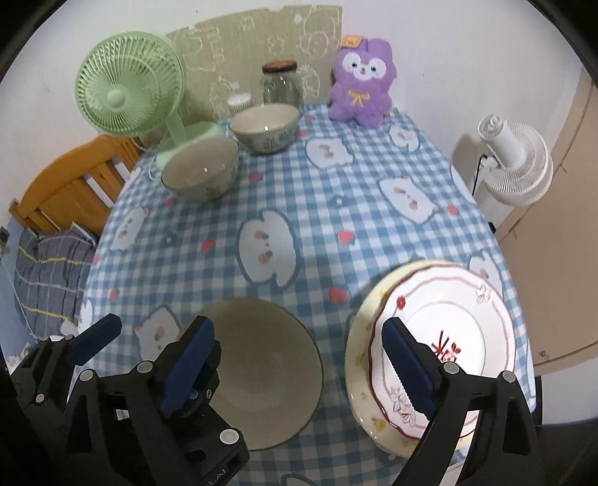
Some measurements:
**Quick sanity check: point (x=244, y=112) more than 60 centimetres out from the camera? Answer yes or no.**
No

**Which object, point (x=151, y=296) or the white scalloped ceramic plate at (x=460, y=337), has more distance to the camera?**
point (x=151, y=296)

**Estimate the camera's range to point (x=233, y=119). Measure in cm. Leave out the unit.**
35.6

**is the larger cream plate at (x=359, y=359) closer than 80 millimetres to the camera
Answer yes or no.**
No

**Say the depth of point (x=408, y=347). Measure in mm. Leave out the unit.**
83

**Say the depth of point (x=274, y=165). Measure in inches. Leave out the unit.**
14.8

